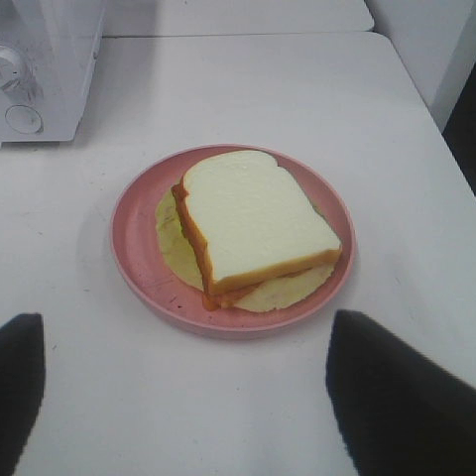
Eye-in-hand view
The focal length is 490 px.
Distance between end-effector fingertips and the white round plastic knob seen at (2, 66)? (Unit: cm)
39.7
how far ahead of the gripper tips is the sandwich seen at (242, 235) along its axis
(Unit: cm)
26.1
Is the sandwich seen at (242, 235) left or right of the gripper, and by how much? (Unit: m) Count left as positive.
-0.050
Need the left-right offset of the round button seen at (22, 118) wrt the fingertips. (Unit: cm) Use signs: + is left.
+15.7
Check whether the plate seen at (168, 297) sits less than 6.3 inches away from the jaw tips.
no
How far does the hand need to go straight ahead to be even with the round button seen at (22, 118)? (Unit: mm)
410
